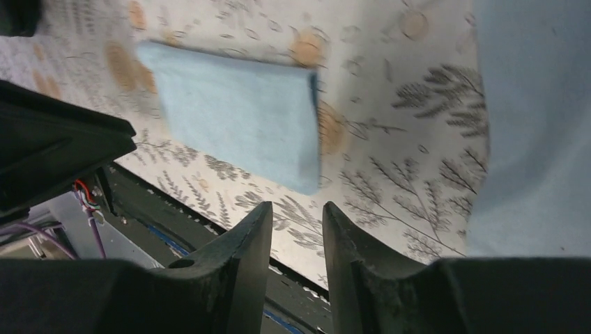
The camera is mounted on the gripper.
Query: aim check on the light blue cloth near (239, 108), tolerance 20 mm
Return a boolean.
Result: false
Query: From where this photo was taken, how far away is the light blue cloth near (239, 108)? No need to be exact.
Result: about 180 mm
